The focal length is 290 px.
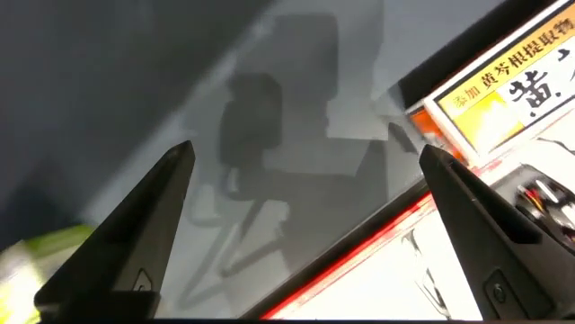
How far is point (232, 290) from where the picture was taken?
0.188 meters

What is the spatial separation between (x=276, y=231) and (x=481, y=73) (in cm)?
13.2

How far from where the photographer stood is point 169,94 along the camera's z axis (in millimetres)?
190

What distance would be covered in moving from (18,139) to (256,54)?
19.4cm

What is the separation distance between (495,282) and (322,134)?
107 millimetres

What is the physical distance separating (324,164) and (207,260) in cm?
9.7

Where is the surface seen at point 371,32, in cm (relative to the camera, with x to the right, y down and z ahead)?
(4.6, -7.4, 15.9)

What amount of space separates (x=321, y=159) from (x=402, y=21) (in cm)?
8.5

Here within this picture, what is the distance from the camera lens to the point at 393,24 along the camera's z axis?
0.512 ft

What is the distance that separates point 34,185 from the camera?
22.1cm

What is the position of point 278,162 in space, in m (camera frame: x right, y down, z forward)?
(-0.005, -0.004, 0.175)

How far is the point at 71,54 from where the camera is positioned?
0.662ft

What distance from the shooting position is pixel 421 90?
162 millimetres

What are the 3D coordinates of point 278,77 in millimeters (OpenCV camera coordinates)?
(-4, -53, 173)

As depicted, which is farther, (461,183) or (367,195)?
(367,195)

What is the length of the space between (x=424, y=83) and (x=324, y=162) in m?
0.070

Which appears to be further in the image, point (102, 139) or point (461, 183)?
point (102, 139)

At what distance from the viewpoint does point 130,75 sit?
194mm

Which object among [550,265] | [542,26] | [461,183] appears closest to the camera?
[550,265]

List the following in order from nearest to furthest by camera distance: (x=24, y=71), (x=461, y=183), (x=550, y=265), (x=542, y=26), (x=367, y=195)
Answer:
1. (x=550, y=265)
2. (x=461, y=183)
3. (x=542, y=26)
4. (x=367, y=195)
5. (x=24, y=71)

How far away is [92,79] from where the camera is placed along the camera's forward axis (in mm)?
200

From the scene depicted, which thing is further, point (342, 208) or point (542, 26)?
point (342, 208)

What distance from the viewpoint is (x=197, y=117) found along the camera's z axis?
18.6 centimetres
